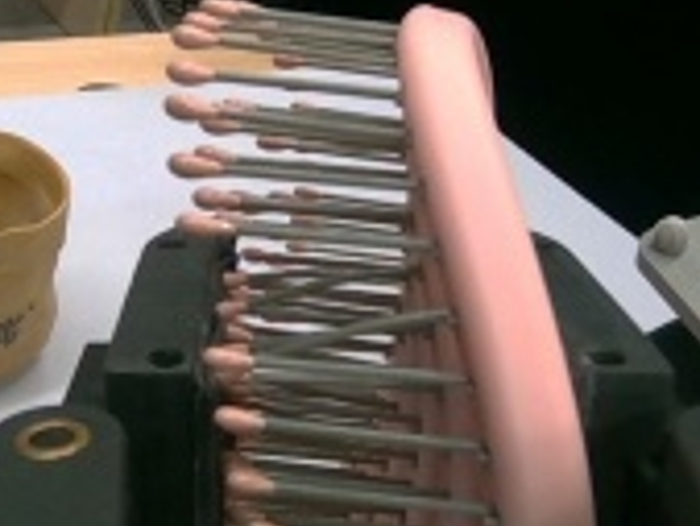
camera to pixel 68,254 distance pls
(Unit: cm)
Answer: 41.1 cm.
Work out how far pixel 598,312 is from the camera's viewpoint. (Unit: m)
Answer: 0.091 m.
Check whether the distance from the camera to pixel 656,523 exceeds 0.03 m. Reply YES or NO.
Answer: YES.
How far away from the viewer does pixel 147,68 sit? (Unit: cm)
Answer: 60.8 cm.
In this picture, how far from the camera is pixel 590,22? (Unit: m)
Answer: 1.417 m.
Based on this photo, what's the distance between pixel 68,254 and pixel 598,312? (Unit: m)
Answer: 0.356 m.
